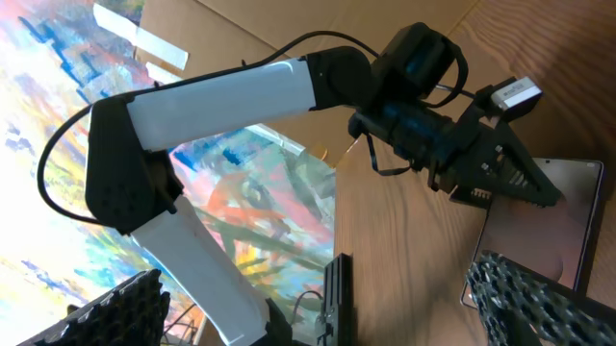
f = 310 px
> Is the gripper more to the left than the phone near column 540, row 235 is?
yes
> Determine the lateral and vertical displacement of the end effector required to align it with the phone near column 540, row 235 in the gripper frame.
right 21.8 centimetres, then down 10.3 centimetres
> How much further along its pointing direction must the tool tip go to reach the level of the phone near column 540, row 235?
around 16.7 centimetres
